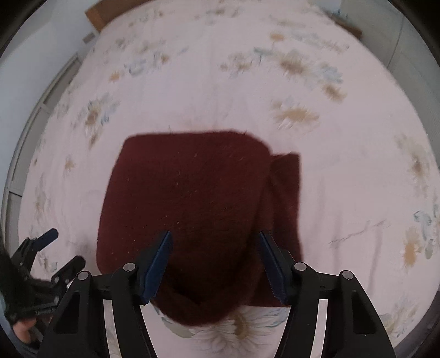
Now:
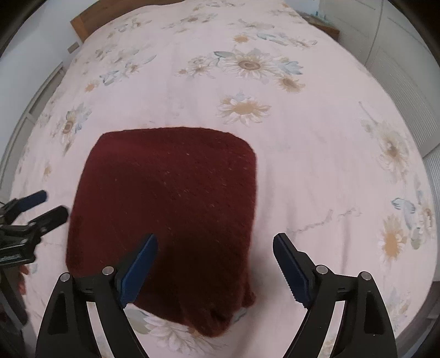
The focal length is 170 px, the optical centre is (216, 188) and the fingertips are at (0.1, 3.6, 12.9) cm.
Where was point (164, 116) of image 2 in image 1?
[211, 115]
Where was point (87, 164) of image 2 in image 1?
[118, 163]
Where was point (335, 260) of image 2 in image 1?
[367, 266]
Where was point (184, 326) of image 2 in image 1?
[231, 328]
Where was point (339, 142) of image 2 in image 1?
[376, 156]
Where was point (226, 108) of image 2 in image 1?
[278, 113]
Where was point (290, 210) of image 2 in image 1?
[337, 220]
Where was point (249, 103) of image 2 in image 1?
[299, 110]
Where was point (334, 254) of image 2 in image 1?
[367, 261]
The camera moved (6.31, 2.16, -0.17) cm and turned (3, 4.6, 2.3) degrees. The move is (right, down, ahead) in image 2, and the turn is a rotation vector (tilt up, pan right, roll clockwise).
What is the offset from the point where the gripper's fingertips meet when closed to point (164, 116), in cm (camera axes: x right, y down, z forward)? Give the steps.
In image 1: (211, 115)
Lens distortion: too large to triangulate
Depth by eye ≈ 29.2 cm
Right of the camera ≈ -10.1 cm
Down from the camera ≈ -13.6 cm
From the fingertips = (right, down, depth) − fingertips = (-10.1, -13.6, 29.2) − (0.1, 3.6, 12.9) = (-10.2, -17.2, 16.3) cm
Between the fingers? no
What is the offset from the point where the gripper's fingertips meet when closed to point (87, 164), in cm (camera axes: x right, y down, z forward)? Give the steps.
In image 1: (118, 163)
Lens distortion: too large to triangulate
Depth by eye ≈ 21.2 cm
Right of the camera ≈ -20.7 cm
Down from the camera ≈ -3.8 cm
From the fingertips = (right, down, depth) − fingertips = (-20.7, -3.8, 21.2) − (0.1, 3.6, 12.9) = (-20.8, -7.4, 8.3) cm
Between the fingers? no
